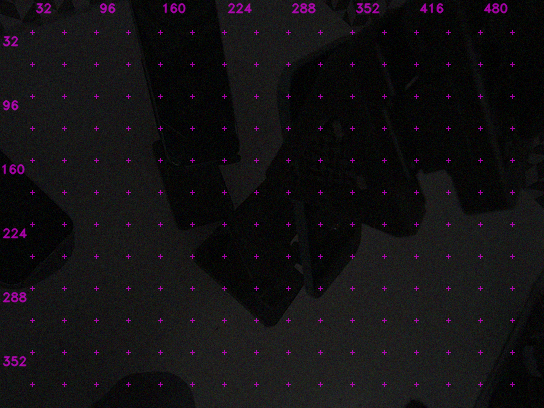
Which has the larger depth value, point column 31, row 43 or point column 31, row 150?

Point column 31, row 43.

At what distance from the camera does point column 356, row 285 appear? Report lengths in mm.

Approximately 356 mm.

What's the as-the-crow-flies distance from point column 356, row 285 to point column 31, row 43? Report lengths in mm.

Approximately 512 mm.

